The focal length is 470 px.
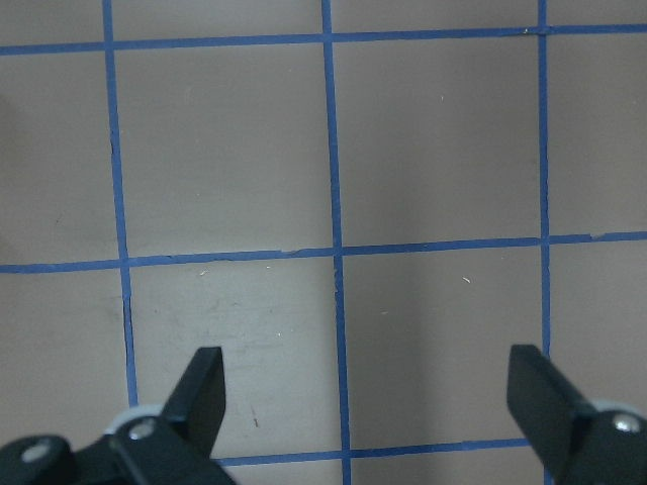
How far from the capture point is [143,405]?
538 millimetres

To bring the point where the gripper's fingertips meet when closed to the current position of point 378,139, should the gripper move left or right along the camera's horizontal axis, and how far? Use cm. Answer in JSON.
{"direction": "right", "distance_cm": 4.1}

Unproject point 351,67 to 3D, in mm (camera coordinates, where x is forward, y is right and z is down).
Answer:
(526, 22, -194)

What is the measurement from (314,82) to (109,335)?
36.7 centimetres

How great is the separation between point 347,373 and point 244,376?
0.118 meters

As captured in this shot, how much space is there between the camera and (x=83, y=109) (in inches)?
20.39

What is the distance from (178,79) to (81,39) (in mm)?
113

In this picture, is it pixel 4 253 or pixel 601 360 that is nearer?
pixel 4 253

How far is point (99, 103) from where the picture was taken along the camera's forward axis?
51.8 cm

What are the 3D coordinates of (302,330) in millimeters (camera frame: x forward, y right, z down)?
(541, -33, 103)

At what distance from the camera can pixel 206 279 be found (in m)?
0.534

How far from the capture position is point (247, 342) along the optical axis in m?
0.539

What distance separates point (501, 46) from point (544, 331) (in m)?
0.330

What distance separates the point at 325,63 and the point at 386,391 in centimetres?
38.0

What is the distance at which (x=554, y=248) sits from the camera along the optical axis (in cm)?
54.6

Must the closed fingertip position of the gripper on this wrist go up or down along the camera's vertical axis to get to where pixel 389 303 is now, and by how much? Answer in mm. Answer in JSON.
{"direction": "down", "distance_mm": 33}

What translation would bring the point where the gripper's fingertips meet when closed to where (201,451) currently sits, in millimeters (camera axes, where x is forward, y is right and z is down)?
(-43, -44, 13)

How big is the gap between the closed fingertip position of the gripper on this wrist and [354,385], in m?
0.408

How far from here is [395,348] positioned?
54.6cm

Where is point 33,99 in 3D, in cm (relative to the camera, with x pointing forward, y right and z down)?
(51.5, -32.6, -15.5)

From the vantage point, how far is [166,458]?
88 millimetres

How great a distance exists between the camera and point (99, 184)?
0.523 m

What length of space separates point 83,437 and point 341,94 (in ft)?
1.598
